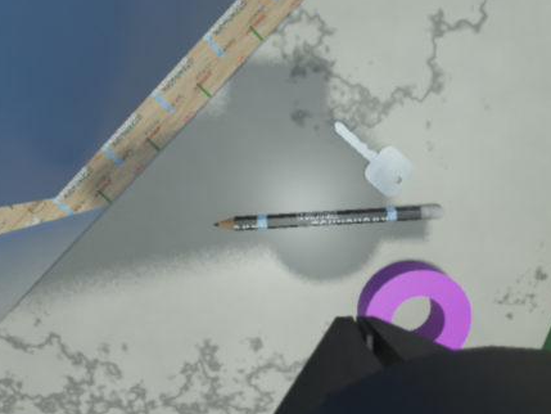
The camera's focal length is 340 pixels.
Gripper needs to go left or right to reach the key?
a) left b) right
b
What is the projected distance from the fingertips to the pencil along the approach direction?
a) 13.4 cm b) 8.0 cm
b
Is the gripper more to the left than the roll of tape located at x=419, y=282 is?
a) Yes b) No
a
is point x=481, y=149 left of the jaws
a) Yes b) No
b
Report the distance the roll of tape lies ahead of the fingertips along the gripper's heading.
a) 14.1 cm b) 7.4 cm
b
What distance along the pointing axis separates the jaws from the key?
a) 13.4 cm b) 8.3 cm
b
